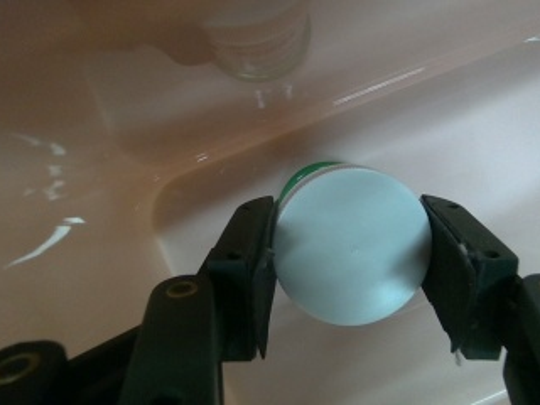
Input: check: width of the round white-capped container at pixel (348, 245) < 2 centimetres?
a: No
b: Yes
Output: a
